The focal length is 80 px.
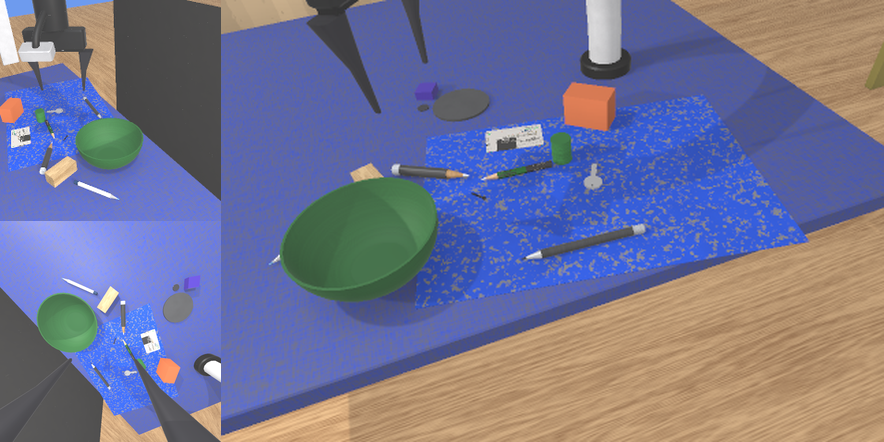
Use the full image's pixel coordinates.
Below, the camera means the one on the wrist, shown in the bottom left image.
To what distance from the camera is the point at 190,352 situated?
31.8 centimetres

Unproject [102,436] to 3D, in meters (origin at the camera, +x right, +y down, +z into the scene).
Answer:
(-0.152, 1.885, 1.464)

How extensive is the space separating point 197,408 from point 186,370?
236 mm

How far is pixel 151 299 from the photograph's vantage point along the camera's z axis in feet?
0.883

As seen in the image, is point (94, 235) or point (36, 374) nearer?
point (94, 235)

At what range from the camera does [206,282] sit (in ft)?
0.837

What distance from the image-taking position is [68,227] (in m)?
0.224

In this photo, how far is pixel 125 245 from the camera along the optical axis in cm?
23.3

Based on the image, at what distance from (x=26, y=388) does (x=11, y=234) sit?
58.2cm

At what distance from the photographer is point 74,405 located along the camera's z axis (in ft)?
1.744

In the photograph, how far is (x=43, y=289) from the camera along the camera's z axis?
0.866 ft

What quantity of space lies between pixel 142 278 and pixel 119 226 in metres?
0.146

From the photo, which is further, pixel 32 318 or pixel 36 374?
pixel 36 374

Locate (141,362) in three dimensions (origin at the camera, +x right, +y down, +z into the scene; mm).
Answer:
(116, 114, 302)

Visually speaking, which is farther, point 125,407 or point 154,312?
point 125,407

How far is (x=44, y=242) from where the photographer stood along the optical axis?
0.232 m

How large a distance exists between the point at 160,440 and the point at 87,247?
2.698m
